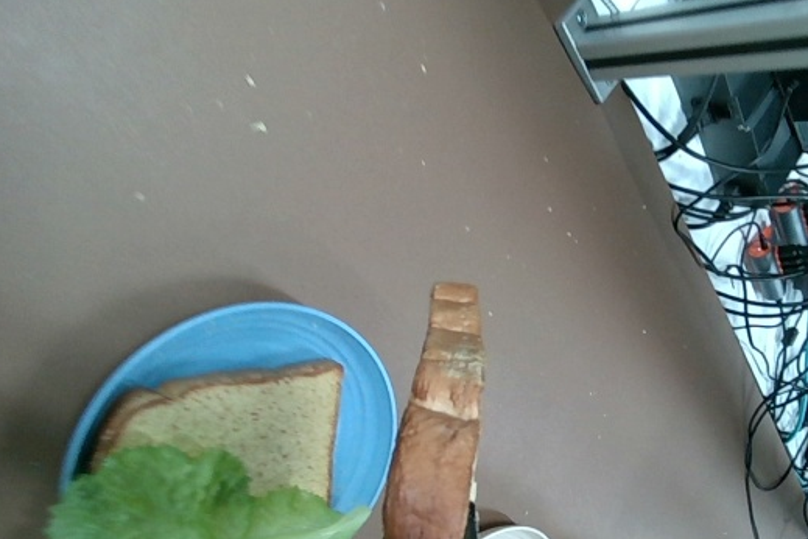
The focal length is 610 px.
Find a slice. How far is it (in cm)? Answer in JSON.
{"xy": [273, 418], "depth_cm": 36.6}
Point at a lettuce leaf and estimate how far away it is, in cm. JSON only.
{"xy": [151, 531], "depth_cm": 30.9}
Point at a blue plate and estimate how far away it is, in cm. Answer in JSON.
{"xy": [252, 334], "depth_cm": 36.1}
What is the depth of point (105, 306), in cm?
31.4
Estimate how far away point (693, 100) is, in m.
0.607
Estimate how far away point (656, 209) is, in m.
0.618
